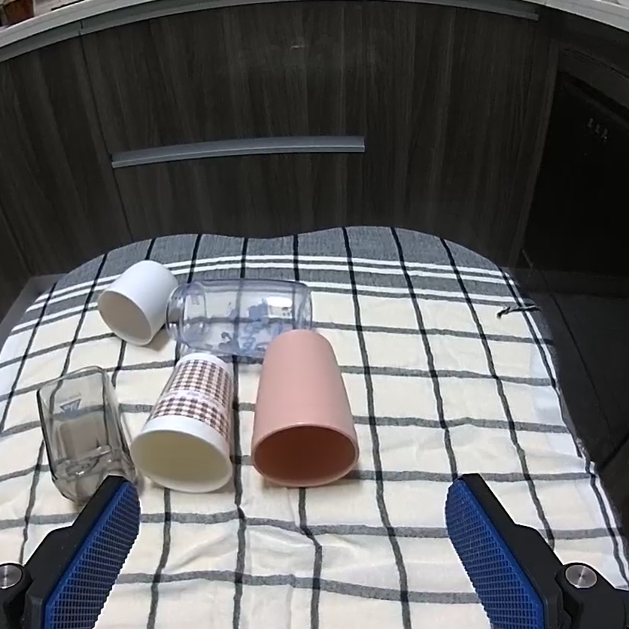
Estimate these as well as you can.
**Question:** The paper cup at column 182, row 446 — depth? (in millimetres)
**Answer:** Approx. 308 millimetres

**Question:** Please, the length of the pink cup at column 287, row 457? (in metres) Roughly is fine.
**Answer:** Approx. 0.12 metres

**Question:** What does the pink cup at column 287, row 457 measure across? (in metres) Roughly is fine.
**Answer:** Approx. 0.07 metres

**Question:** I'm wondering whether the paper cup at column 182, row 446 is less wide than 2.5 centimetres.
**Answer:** Nope

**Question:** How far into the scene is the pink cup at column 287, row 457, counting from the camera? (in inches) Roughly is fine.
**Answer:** Approx. 13 inches

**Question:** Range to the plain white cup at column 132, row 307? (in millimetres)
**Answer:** Approx. 409 millimetres

